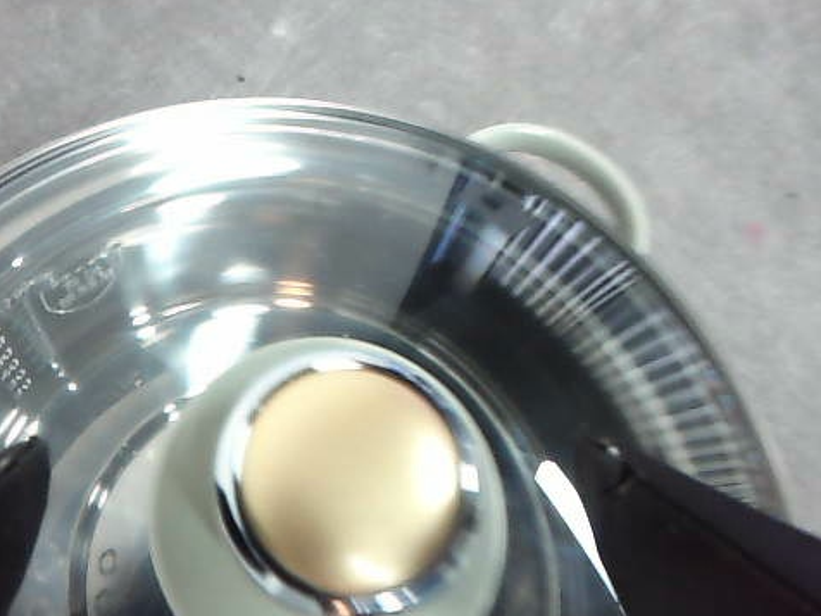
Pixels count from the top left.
end effector line-up move for the knob at <337, 525> = 0.00 m to the right and 0.01 m down
